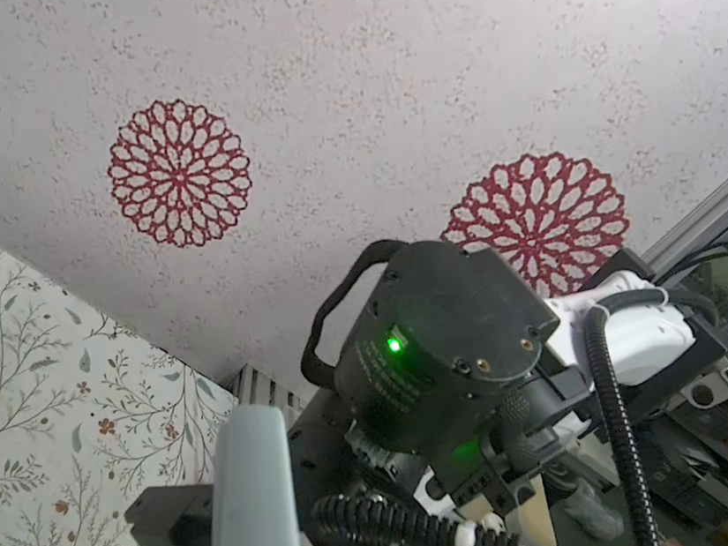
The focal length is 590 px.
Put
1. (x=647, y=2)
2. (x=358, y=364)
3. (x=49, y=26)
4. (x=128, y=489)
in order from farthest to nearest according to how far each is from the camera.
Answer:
1. (x=647, y=2)
2. (x=49, y=26)
3. (x=128, y=489)
4. (x=358, y=364)

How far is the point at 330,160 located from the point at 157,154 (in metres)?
0.198

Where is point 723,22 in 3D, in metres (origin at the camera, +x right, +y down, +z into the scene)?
(0.338, -0.229, 0.648)

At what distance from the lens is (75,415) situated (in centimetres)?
53.4

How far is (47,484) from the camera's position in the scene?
46.6 cm

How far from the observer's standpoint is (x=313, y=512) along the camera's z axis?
0.214 metres

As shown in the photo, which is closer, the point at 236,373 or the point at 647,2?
the point at 647,2

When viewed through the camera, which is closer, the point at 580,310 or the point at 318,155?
the point at 580,310

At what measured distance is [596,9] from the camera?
24.77 inches

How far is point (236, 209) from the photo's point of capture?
27.08 inches

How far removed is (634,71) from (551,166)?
0.114 meters

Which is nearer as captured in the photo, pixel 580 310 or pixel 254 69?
pixel 580 310

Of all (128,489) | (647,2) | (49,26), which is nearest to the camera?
(128,489)

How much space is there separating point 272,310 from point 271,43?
30.7cm

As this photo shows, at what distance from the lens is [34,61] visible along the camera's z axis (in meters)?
0.590

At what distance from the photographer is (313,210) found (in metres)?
0.698

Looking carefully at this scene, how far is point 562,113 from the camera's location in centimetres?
67.3

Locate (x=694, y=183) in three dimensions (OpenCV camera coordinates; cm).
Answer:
(34.8, -9.2, 72.3)

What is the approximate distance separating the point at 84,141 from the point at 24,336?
0.220 m

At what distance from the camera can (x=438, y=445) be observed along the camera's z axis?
0.226m

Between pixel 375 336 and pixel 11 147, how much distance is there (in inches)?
24.16

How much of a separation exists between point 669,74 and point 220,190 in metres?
0.483

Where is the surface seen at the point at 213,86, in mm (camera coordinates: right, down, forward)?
(-168, -191, 623)
